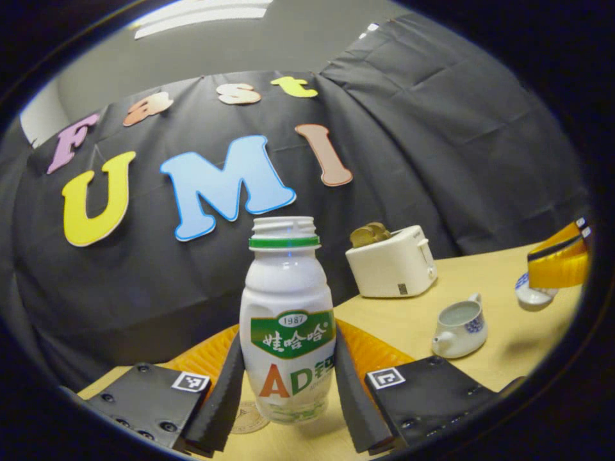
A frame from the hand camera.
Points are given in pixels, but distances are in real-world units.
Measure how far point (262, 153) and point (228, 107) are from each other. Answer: 0.336 m
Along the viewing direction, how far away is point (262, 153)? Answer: 0.642 m
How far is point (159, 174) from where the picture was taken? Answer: 0.508 m
